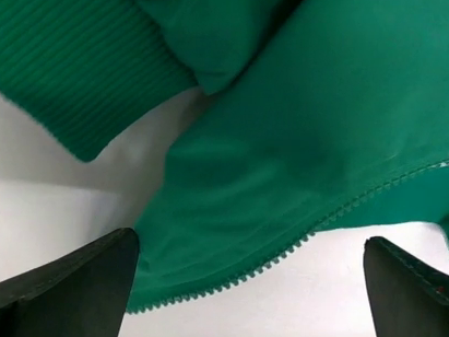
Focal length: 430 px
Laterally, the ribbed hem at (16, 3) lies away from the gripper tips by 60mm left.
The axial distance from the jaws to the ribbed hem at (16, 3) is 28mm.
